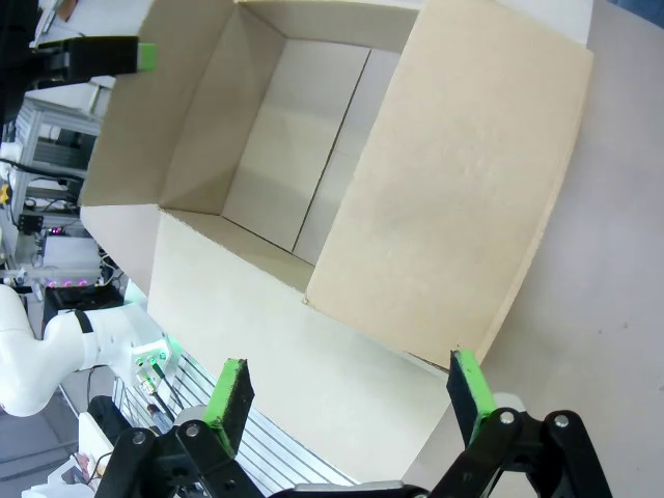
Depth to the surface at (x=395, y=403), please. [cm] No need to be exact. 26
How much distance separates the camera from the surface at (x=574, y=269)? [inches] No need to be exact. 11
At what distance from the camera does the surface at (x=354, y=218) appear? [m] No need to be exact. 0.23
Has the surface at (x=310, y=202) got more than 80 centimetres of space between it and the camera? no
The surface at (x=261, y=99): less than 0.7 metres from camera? yes
